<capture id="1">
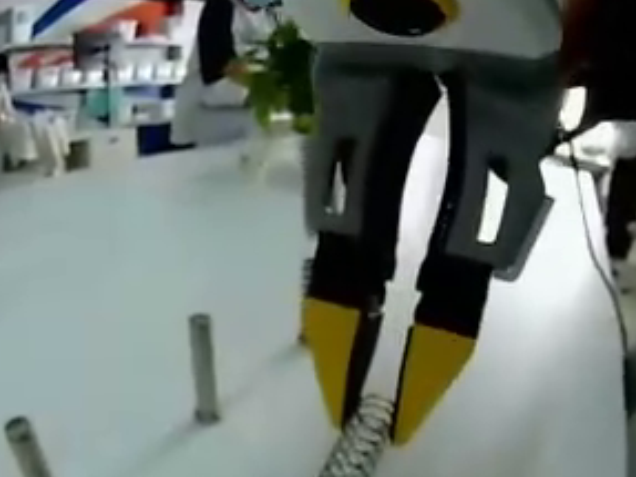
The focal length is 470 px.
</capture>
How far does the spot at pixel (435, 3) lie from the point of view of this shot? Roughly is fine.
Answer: 10 cm.
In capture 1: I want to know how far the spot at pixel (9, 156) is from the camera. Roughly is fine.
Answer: 233 cm.
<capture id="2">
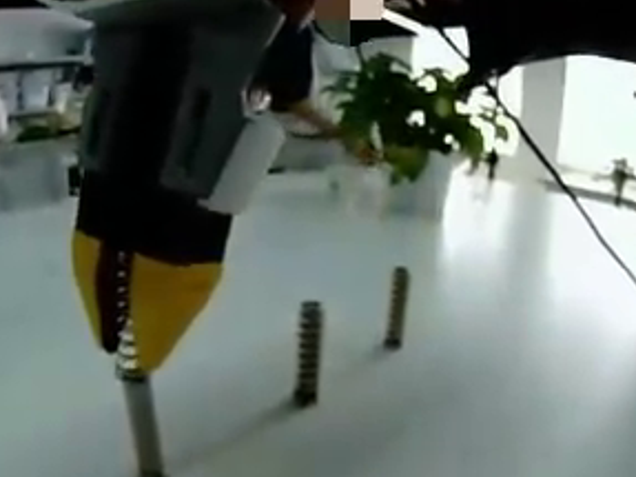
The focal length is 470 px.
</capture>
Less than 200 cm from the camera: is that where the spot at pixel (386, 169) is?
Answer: Yes.
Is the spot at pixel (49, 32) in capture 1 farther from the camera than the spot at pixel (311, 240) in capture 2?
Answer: Yes.
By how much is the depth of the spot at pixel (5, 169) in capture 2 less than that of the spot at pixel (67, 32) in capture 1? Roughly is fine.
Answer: 293 cm.
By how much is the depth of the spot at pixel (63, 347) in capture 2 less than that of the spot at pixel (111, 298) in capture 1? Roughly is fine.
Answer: 7 cm.
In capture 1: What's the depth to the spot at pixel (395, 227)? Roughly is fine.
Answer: 16 cm.
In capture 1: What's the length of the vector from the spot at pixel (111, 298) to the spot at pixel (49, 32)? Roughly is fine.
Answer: 474 cm.
